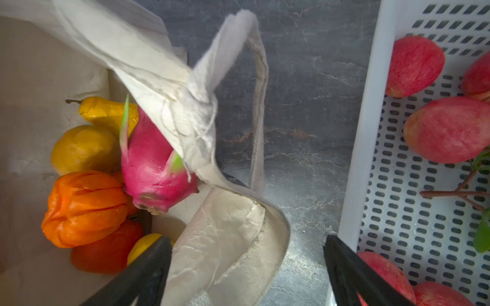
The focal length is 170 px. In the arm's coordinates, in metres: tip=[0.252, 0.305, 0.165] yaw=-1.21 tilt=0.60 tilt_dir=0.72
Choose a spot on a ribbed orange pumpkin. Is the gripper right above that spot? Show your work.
Ribbed orange pumpkin: at (87, 207)
Going straight down, the gripper lands at: (259, 216)
Gap right in the image ≈ -0.164 m
Gap up in the image ≈ 0.003 m
Image right, in the arm's axes = (cos(yaw), sin(yaw)) = (cos(-1.21), sin(-1.21)) = (0.353, -0.936)
Image up, in the arm's axes = (-sin(yaw), cos(yaw)) = (0.936, 0.353)
Move = gap right × image right + gap up × image up = -0.164 × (0.353, -0.936) + 0.003 × (0.936, 0.353) = (-0.055, 0.155) m
Target = tip + move = (0.252, 0.305) + (-0.055, 0.155) = (0.197, 0.460) m
Length of the move = √((-0.055)² + 0.155²) = 0.164 m
Lined up (within 0.02 m)? 0.164 ≥ 0.02, so no
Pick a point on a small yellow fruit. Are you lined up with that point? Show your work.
Small yellow fruit: at (85, 149)
Going straight down, the gripper lands at: (259, 216)
Gap right in the image ≈ -0.200 m
Gap up in the image ≈ 0.057 m
Image right, in the arm's axes = (cos(yaw), sin(yaw)) = (cos(-1.21), sin(-1.21)) = (0.353, -0.936)
Image up, in the arm's axes = (-sin(yaw), cos(yaw)) = (0.936, 0.353)
Move = gap right × image right + gap up × image up = -0.200 × (0.353, -0.936) + 0.057 × (0.936, 0.353) = (-0.017, 0.207) m
Target = tip + move = (0.252, 0.305) + (-0.017, 0.207) = (0.235, 0.512) m
Length of the move = √((-0.017)² + 0.207²) = 0.208 m
Lined up (within 0.02 m)? 0.208 ≥ 0.02, so no
